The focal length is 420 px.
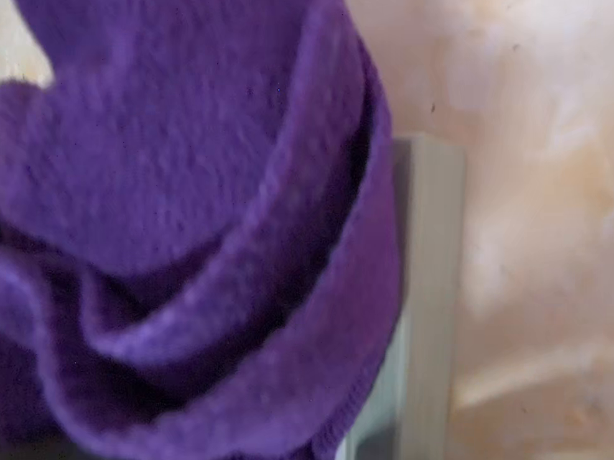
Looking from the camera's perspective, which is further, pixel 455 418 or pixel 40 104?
pixel 455 418

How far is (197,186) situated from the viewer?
0.068 metres

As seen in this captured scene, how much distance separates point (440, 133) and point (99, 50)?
0.065 meters

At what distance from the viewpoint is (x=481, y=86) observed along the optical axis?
3.49 inches

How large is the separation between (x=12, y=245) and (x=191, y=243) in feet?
0.108

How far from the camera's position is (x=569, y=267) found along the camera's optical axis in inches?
2.94

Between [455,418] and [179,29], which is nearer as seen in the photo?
[179,29]

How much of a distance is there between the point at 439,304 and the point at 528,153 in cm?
3.5

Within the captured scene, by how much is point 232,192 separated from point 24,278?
0.037 metres

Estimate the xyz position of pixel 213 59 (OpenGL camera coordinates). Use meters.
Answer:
(-0.012, 0.022, -0.067)

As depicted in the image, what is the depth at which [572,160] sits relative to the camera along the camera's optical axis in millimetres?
75

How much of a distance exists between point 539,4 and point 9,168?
0.096 metres

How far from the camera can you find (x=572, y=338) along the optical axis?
74 mm

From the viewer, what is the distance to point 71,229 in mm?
73

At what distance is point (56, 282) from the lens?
0.077 m

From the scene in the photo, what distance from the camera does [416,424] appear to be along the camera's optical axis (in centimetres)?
8.7

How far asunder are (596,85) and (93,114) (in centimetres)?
8.5

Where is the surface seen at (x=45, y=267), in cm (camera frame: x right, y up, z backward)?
(-4.1, -0.6, -7.7)

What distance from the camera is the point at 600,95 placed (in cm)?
7.2

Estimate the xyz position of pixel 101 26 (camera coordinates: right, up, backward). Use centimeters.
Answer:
(-2.8, 2.7, -7.0)
